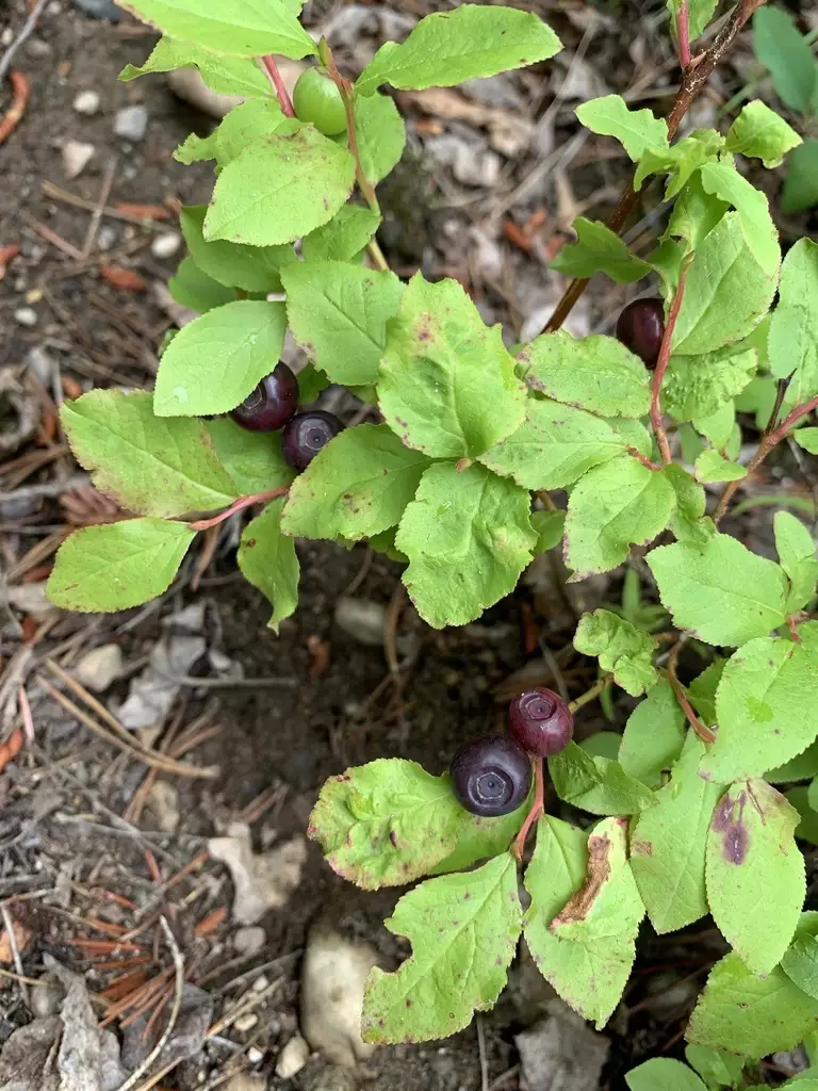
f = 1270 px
How long is the white rock seen at (334,995) (cm)?
=> 2 centimeters end to end.
how long the ripe berry cluster seen at (510,754) in real life
Report lengths in cm.
=> It's about 2 centimeters long.
Estimate the dark purple berry seen at (491,775)'s real width, not how big it looks in the image. Report lengths in cm.
=> About 1 centimeter across.
How far are the white rock seen at (334,995) and the red stem seen at (664,365) from each other (cm)?
=> roughly 10 centimeters
